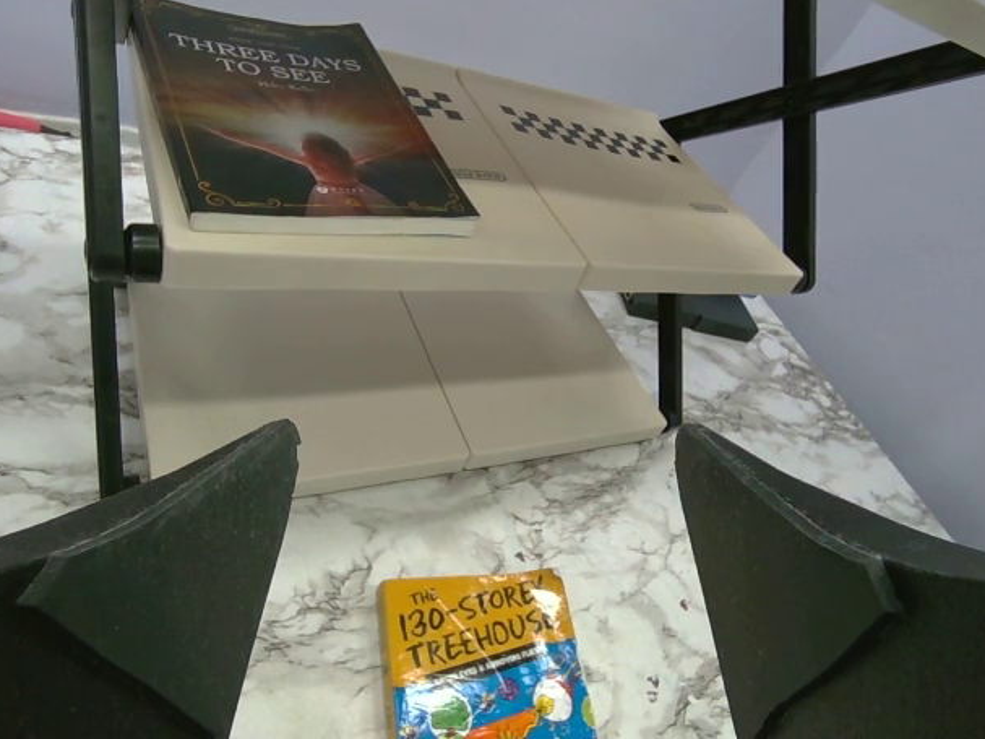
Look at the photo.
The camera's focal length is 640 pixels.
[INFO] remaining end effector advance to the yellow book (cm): 3.0
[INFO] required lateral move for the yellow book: left
